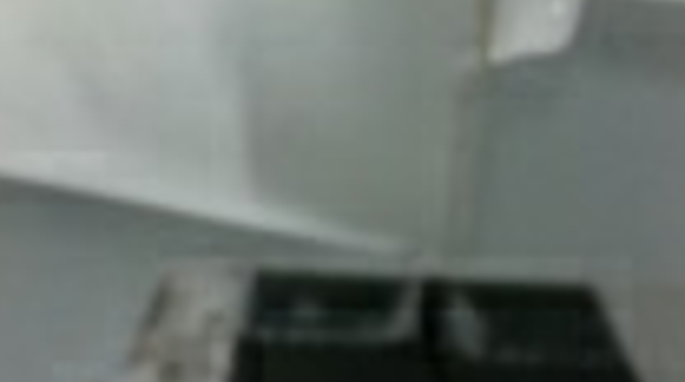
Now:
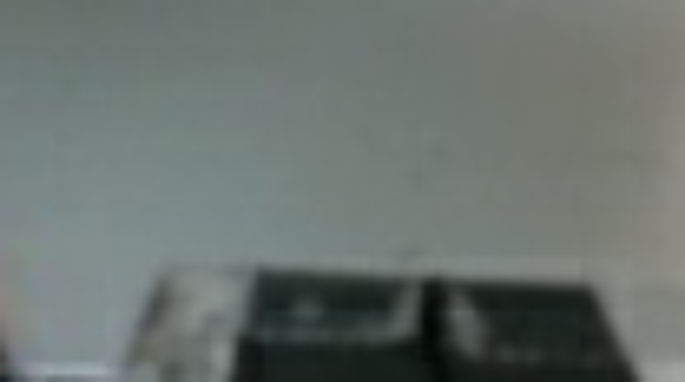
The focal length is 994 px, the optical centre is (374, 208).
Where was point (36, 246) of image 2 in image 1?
out of view
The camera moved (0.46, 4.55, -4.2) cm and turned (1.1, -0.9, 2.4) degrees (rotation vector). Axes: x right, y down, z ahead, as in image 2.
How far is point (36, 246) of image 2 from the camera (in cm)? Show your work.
Match in image 1: out of view, so can't triangulate
Depth by eye: about 18.0 cm
